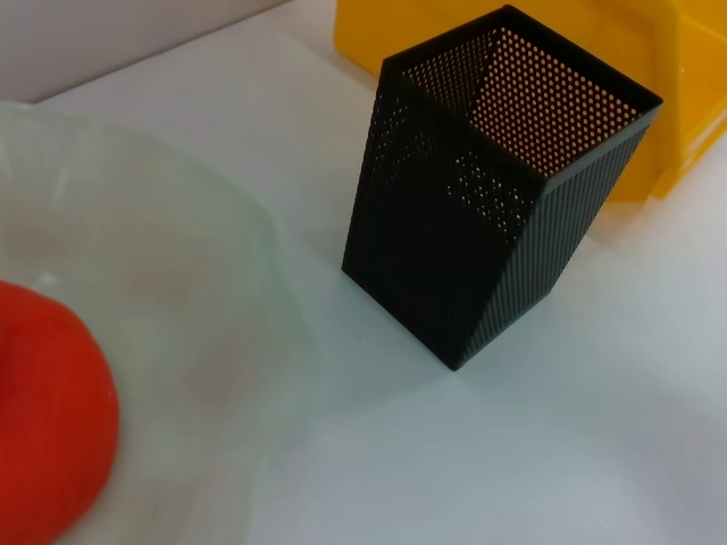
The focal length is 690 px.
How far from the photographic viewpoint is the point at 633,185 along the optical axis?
12.78 inches

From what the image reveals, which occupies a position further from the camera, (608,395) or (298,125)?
(298,125)

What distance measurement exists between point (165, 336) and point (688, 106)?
0.32 m

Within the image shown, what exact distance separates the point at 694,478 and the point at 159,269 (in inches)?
8.95

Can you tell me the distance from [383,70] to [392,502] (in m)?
0.15

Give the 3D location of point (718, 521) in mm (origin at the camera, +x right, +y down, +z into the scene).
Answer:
(138, 94, 264)

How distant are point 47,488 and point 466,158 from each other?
159 millimetres

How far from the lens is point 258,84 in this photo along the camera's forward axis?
39.4 centimetres

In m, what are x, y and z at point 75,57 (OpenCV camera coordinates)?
(-0.143, -0.112, 0.357)

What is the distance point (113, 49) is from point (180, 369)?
0.20m

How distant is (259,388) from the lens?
0.25 meters

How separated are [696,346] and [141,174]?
254mm

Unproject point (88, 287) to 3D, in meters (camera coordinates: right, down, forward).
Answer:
(-0.109, 0.005, 0.283)

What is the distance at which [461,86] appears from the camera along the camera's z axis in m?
0.28

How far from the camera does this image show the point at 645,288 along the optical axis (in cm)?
33.7

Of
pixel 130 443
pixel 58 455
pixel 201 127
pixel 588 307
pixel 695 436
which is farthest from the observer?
pixel 201 127

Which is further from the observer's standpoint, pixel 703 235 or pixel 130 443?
pixel 703 235

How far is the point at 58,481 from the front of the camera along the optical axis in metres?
0.20

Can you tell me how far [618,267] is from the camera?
13.53 inches

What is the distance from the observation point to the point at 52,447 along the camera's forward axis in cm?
20.1

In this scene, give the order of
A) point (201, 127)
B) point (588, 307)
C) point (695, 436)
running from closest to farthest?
point (695, 436) < point (588, 307) < point (201, 127)

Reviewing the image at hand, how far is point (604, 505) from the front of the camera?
0.860 ft
